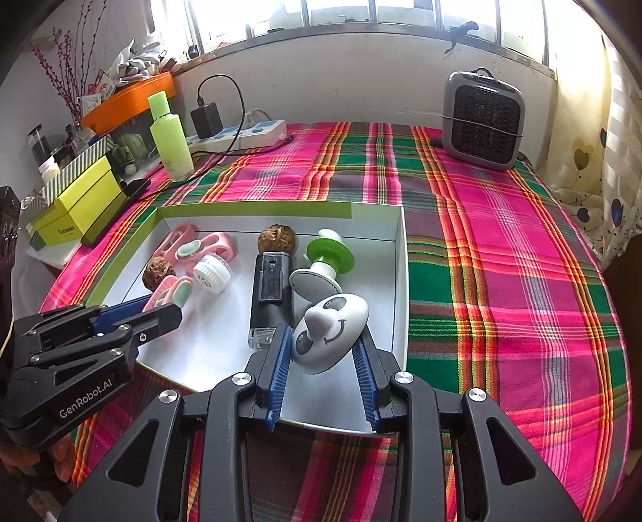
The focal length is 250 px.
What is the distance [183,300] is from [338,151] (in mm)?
277

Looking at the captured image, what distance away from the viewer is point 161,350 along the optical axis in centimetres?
14.9

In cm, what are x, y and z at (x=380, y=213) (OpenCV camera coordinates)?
(4.5, -4.1, 17.4)

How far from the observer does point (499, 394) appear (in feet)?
0.343

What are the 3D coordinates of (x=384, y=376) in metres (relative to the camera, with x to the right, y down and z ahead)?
(0.023, 0.038, 0.080)

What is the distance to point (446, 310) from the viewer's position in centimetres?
14.8

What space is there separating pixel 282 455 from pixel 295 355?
0.060 meters

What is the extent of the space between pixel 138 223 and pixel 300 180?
0.766 feet

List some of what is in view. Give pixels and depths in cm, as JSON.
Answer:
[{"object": "panda", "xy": [328, 337], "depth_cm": 10.4}]

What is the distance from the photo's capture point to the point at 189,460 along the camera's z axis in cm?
5.3

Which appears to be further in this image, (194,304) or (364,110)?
(364,110)

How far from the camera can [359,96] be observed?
43.5cm

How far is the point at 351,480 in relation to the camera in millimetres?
91

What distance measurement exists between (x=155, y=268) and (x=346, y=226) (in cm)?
15.7

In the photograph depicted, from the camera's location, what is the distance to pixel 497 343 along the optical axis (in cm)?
12.4

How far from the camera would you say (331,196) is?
24.3 cm

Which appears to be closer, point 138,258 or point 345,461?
point 345,461
